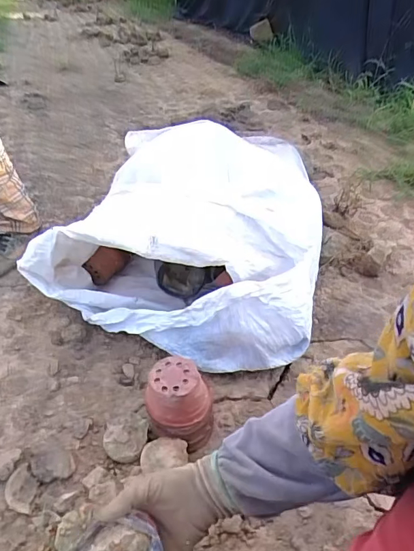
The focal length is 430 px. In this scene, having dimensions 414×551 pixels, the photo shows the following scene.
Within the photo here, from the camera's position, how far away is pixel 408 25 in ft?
6.781

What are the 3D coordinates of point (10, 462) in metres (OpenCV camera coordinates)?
(-0.308, 0.293, 0.680)

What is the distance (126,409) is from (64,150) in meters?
1.270

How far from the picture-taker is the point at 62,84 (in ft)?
7.531

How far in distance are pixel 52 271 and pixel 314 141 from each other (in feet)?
4.153

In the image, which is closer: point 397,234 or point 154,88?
point 397,234

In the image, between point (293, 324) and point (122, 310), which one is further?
point (122, 310)

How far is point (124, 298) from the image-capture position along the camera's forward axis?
885 mm

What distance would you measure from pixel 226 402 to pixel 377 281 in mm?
505

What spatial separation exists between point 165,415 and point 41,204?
3.113ft

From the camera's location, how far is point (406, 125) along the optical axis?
1702 mm

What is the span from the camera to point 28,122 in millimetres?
1954

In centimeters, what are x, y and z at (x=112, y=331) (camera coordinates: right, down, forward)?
(-19.8, 11.7, 90.3)

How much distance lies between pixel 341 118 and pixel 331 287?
113.1 centimetres

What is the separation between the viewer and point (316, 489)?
0.414 m

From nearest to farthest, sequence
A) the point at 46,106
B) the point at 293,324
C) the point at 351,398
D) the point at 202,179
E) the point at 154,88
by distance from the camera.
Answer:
1. the point at 351,398
2. the point at 293,324
3. the point at 202,179
4. the point at 46,106
5. the point at 154,88

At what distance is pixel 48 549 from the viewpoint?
0.581 meters

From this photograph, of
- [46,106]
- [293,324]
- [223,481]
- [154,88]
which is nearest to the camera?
[223,481]

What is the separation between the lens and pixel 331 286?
103.7cm

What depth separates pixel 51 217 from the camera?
1.298m

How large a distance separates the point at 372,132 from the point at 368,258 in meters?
0.939

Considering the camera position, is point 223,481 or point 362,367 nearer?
point 362,367

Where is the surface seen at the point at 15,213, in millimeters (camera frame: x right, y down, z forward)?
(-474, -152, 1071)
